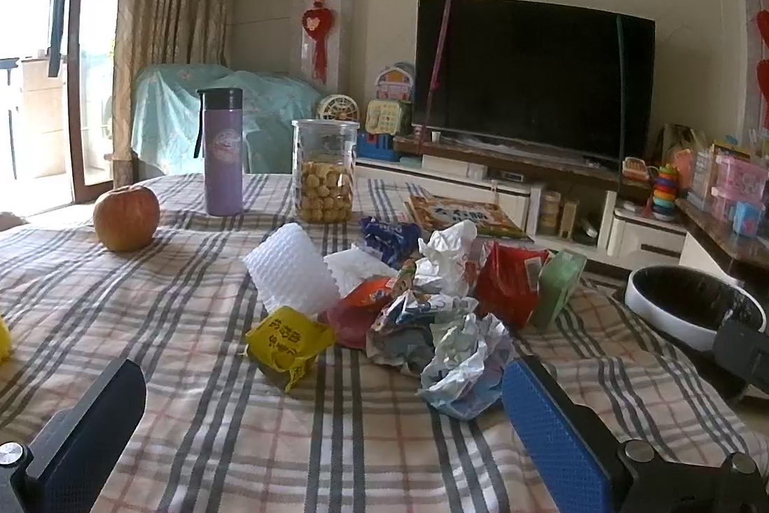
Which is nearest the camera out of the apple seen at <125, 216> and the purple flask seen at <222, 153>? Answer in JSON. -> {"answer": "apple"}
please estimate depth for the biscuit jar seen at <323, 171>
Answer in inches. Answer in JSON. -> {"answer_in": 25}
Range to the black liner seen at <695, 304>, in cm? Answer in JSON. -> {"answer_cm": 43}
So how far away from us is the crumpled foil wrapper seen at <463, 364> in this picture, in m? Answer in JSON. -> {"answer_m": 0.25}
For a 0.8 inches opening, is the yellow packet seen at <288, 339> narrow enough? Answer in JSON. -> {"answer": false}
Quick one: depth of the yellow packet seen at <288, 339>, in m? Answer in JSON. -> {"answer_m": 0.29}
